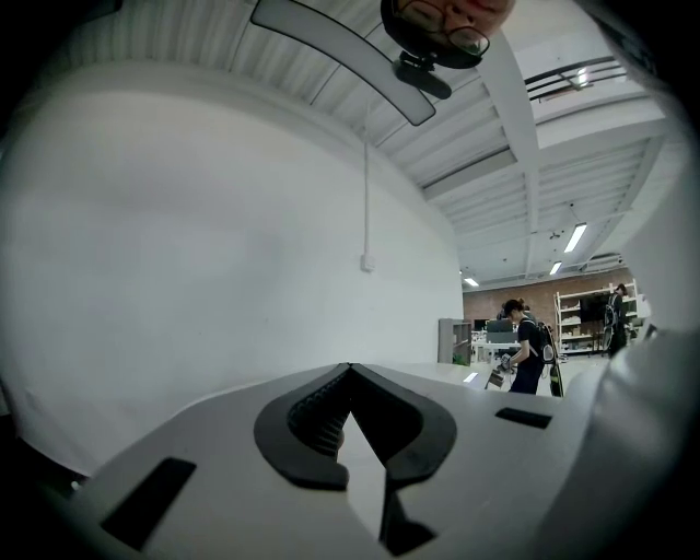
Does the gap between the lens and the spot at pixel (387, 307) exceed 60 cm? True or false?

True.

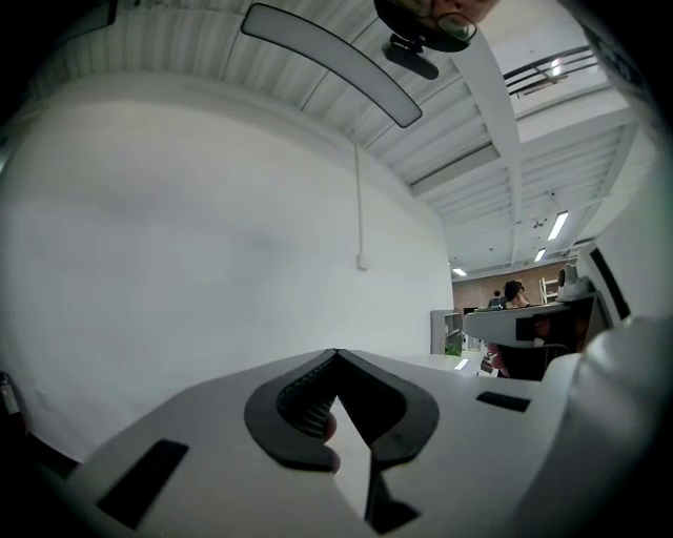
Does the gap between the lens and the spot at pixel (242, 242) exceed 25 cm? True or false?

True.

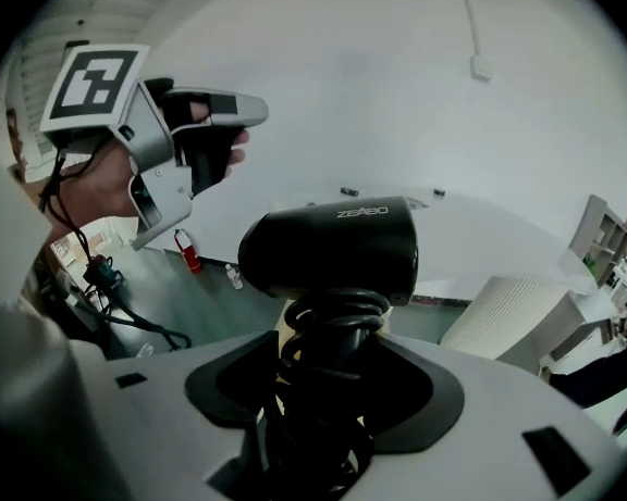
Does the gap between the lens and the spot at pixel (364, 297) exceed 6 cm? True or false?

True.

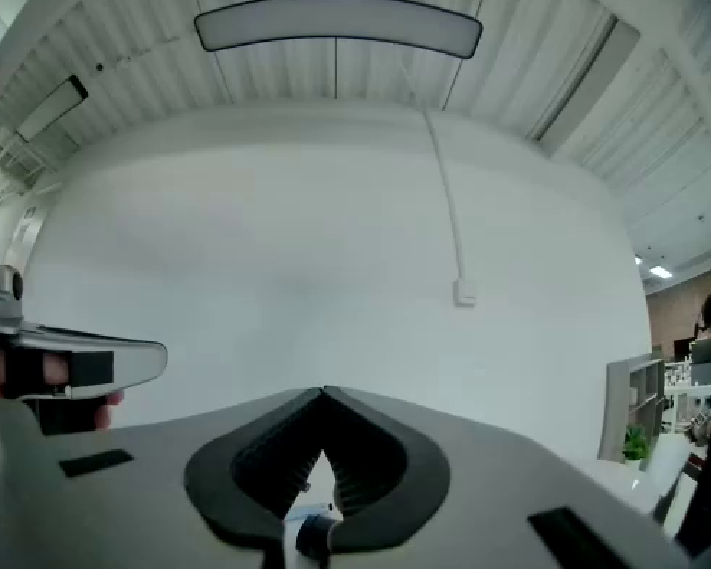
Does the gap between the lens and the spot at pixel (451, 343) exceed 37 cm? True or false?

True.

